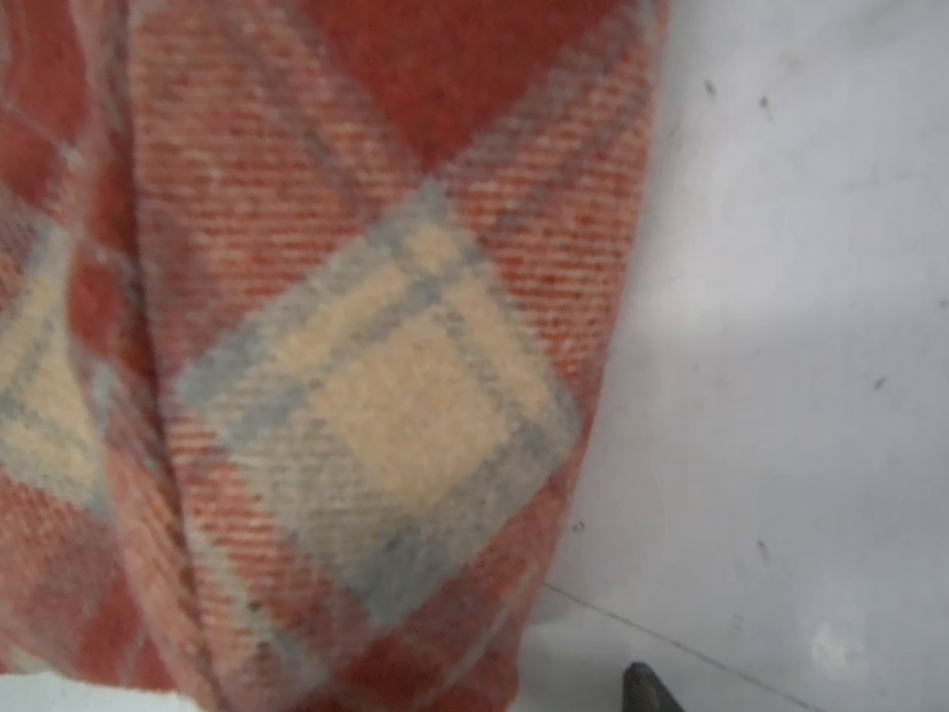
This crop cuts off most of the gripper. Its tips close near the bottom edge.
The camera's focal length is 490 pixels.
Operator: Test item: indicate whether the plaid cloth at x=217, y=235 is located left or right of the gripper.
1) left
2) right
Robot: 1) left
